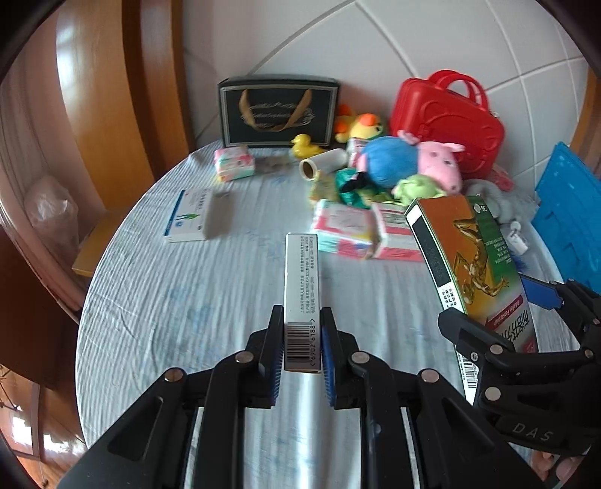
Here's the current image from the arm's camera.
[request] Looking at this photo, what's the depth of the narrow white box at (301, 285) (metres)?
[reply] It's about 0.114 metres away.
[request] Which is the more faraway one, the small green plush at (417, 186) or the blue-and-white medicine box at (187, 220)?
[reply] I'd go with the blue-and-white medicine box.
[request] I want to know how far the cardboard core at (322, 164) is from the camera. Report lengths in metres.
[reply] Approximately 0.438 metres.
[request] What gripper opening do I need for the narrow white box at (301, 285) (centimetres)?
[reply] Close to 1.8 centimetres.
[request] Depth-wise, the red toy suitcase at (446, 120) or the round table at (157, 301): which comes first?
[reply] The round table is closer to the camera.
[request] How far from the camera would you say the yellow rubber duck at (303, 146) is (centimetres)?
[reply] The camera is 49.8 centimetres from the yellow rubber duck at (303, 146).
